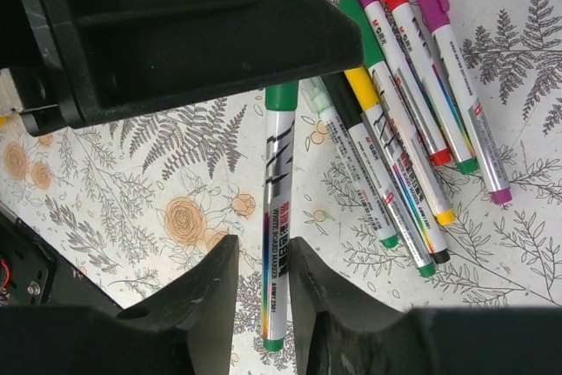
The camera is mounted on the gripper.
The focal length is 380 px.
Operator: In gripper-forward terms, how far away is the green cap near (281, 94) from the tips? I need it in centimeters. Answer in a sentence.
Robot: The remaining forward travel before the fingers are even with the green cap near (281, 94) is 2.2 centimeters.
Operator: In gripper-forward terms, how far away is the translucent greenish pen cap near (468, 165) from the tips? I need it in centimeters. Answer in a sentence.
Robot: The remaining forward travel before the fingers are even with the translucent greenish pen cap near (468, 165) is 6.3 centimeters.
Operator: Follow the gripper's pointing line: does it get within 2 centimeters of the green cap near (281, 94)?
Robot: No
